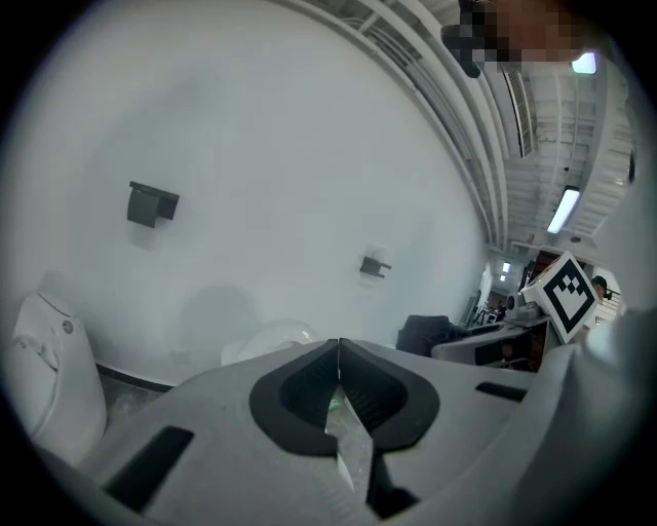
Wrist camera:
Of the two, point (462, 241) and point (411, 167), the farther is point (462, 241).
Relative to the camera, point (213, 287) sits at a depth of 56.4 cm.
As for point (325, 390) and point (324, 268), the farther away is point (324, 268).
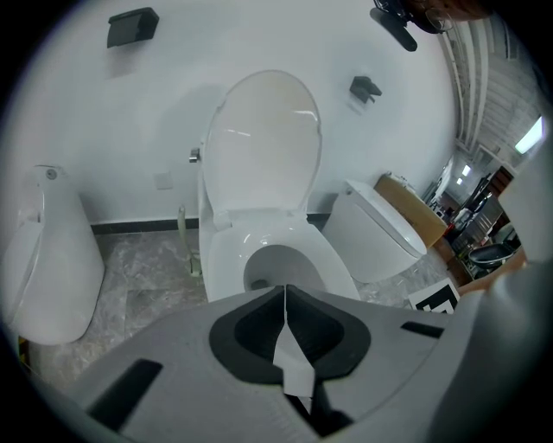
Of the two, point (372, 197) and point (184, 253), the farther is point (372, 197).
Relative to the camera, point (311, 172) sits at a depth of 42.7 cm.
As for point (201, 273) and point (273, 168), the farther away is point (201, 273).
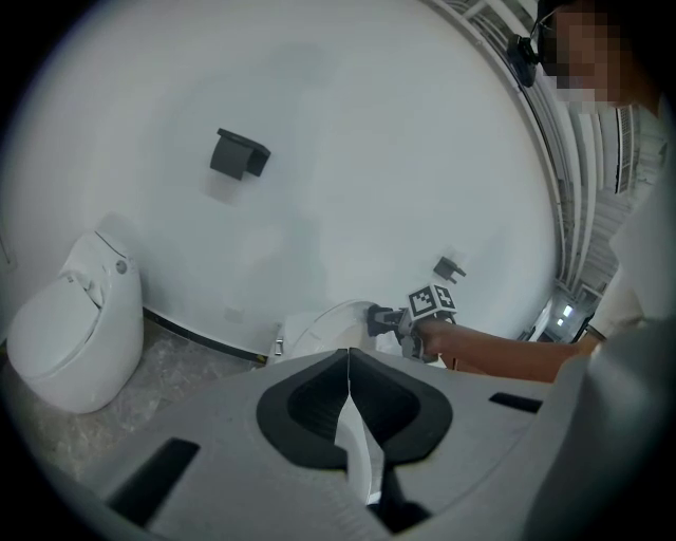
Of the two, point (390, 322) and point (239, 250), the farther is point (239, 250).
Relative to the camera, point (276, 242) sits at a depth of 62.2 cm.
As for point (335, 180) and point (346, 325), the farther away is point (335, 180).
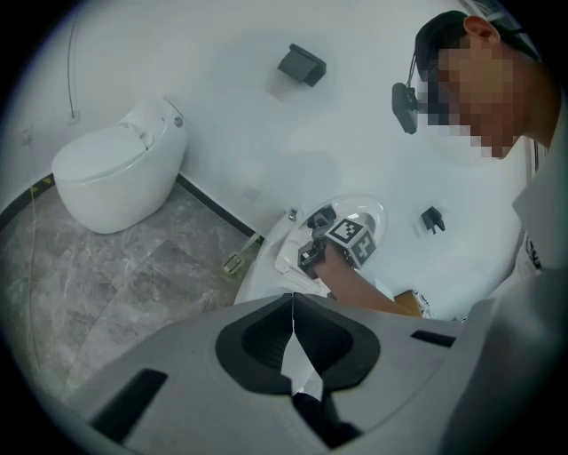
Of the two, point (248, 185) and point (223, 225), the farther is point (223, 225).
Relative to the camera, point (343, 119) sits at a depth of 50.7 cm.
As for point (209, 133) and point (200, 181), the farther away is point (200, 181).
